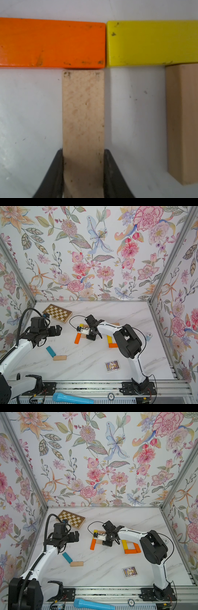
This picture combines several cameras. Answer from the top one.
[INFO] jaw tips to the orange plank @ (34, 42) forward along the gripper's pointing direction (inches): 0.8
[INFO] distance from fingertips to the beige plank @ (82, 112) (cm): 3.7
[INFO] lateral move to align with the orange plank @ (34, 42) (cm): 3.1 left
